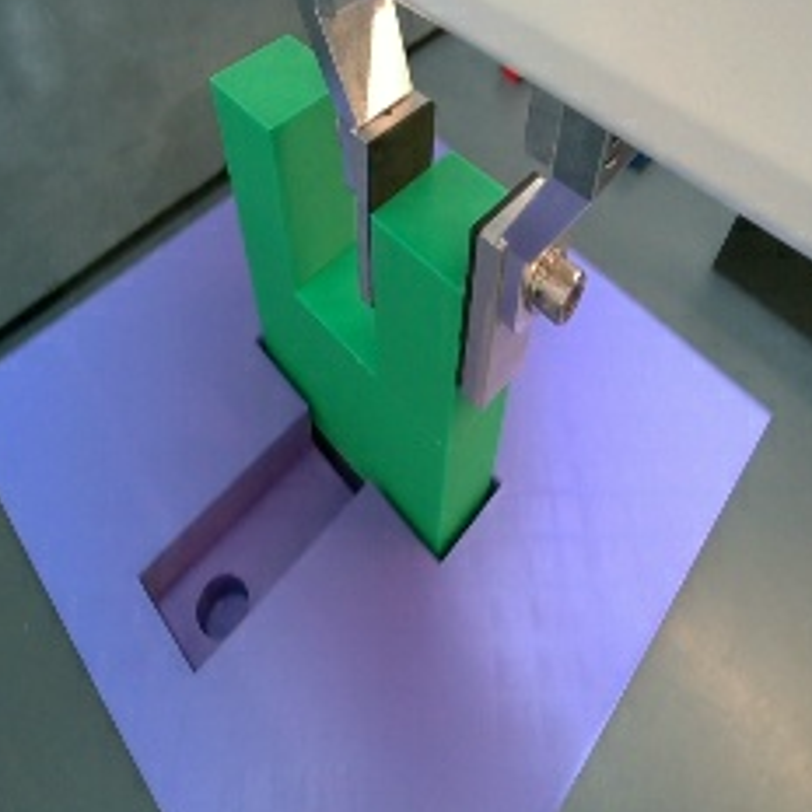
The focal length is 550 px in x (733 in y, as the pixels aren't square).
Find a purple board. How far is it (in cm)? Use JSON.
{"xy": [386, 705], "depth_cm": 16.8}
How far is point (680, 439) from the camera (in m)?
0.213
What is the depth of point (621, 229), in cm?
34.6
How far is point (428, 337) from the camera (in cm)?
14.1
